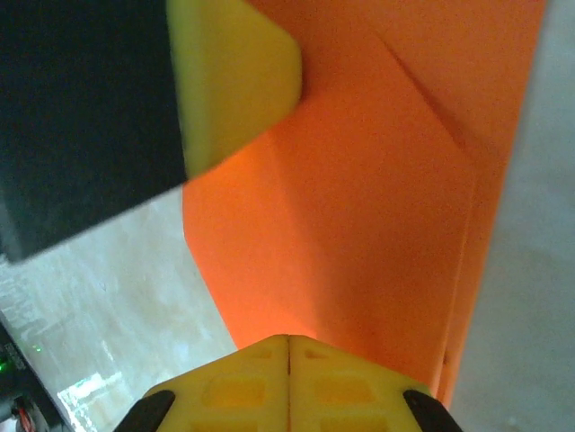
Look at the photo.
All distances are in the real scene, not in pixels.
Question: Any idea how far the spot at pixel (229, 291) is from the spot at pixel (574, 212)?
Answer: 0.098 m

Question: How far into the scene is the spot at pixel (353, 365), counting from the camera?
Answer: 0.073 m

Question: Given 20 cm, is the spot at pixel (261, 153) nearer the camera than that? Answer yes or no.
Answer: Yes

